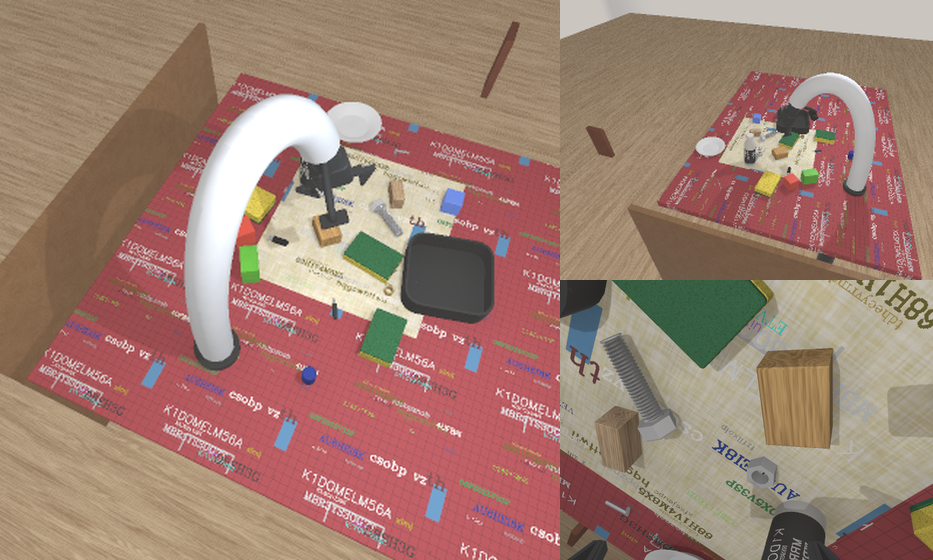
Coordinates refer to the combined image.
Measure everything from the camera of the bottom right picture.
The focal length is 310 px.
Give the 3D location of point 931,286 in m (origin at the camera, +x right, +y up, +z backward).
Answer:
(0.108, 0.078, -0.186)

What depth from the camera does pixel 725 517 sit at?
14.01 inches

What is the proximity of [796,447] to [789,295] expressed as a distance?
127mm

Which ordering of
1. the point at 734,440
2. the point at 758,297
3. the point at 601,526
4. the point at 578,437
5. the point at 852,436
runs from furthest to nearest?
the point at 601,526, the point at 578,437, the point at 734,440, the point at 852,436, the point at 758,297

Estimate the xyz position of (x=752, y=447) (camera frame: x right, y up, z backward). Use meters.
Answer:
(0.006, -0.025, -0.289)

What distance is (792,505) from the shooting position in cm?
30.5

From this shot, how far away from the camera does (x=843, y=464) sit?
27.0cm

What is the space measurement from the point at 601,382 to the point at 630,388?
0.193 feet

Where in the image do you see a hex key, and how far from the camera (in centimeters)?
[618,508], 41.0 centimeters

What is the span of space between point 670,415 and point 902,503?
219mm

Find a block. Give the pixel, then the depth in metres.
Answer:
(797,397), 0.209 metres

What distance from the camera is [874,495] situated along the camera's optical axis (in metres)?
0.28

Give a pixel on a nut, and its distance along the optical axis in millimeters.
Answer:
(759, 477), 299 millimeters

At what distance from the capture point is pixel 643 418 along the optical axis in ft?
0.92

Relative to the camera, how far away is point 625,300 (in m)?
0.25

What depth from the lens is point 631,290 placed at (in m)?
0.21

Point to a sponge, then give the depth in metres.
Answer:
(698, 307), 0.206 metres

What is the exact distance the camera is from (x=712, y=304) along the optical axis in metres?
0.20

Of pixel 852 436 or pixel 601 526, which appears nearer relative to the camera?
pixel 852 436

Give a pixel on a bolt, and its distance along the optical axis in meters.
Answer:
(639,391), 0.265 meters

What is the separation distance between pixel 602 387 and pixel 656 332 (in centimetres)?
9.6

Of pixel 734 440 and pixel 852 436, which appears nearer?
pixel 852 436
